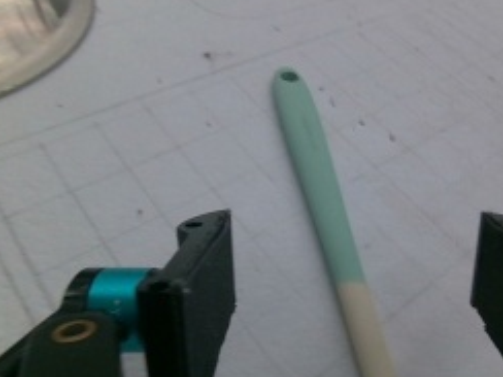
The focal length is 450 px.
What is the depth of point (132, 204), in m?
0.149
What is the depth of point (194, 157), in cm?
16.5
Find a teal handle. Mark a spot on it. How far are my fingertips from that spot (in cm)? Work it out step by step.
Where the fingertips would meet: at (349, 251), depth: about 11.4 cm
Teal handle: at (293, 104), depth: about 18.6 cm
Forward = object depth - fingertip depth = 18.6 - 11.4 = 7.2 cm
Right of the fingertips: about -1.7 cm
Down from the fingertips: about -5.7 cm
Total distance = sqrt(forward^2 + right^2 + down^2) = sqrt(7.2^2 + (-1.7)^2 + (-5.7)^2) = 9.3 cm
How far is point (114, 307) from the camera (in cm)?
7.6
